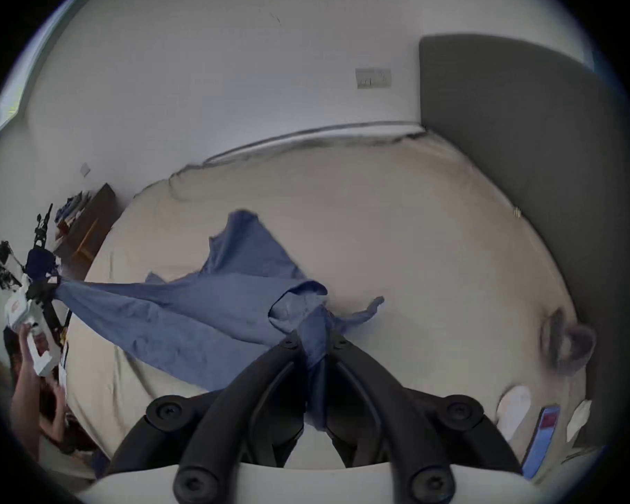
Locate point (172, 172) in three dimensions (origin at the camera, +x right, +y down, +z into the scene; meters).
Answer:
(-0.908, -0.509, 0.983)

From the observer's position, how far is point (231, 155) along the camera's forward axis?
2.875 ft

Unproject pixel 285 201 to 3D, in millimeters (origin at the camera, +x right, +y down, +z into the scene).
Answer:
(-80, -139, 529)

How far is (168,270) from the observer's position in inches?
18.04

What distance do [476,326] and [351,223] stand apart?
329mm

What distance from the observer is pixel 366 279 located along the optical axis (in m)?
0.345

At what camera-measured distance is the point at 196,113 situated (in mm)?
730

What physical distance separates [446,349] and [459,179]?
490mm

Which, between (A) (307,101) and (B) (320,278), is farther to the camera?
(A) (307,101)

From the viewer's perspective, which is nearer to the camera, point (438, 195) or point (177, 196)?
point (438, 195)

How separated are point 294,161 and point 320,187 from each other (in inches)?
8.88

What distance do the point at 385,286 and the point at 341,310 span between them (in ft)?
0.287

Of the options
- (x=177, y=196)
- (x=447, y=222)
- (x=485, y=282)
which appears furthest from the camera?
(x=177, y=196)

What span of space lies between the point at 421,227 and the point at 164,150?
1.345 meters

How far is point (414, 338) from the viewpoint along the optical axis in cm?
26.5

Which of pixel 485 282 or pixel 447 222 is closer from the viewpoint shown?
pixel 485 282

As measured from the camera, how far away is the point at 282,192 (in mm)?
559

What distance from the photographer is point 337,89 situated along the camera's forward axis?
0.715 metres

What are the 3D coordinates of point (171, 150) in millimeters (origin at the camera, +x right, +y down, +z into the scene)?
(-848, -602, 863)

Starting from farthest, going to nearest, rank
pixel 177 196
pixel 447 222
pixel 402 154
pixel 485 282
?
pixel 177 196 > pixel 402 154 > pixel 447 222 > pixel 485 282

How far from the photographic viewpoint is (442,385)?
8.21 inches

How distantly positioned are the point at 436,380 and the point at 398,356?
0.244 ft

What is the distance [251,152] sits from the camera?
2.741ft
